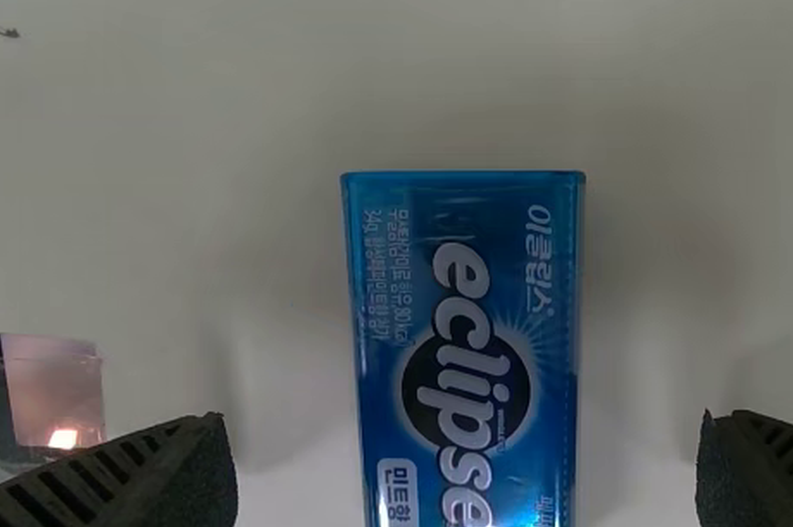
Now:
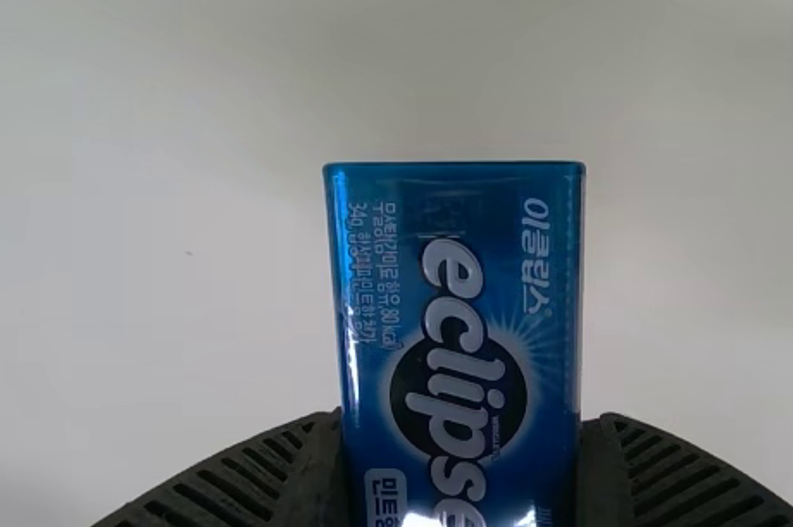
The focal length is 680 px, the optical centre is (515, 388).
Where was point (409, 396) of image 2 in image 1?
moved
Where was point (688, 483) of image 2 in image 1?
on the gripper
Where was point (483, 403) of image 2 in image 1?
moved
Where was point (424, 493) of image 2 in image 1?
moved
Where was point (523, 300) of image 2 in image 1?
moved
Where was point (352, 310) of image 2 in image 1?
moved
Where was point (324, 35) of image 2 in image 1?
[790, 175]
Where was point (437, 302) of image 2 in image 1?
moved
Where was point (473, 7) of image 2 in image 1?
out of view
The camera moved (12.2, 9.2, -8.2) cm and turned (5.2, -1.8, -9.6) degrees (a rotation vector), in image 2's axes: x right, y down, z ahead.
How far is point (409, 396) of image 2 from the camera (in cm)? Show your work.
In image 1: it moved, so can't triangulate
Estimated depth ≈ 10.3 cm
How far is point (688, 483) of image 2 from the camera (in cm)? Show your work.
In image 1: it moves with the camera, so can't triangulate
Estimated depth ≈ 9.7 cm
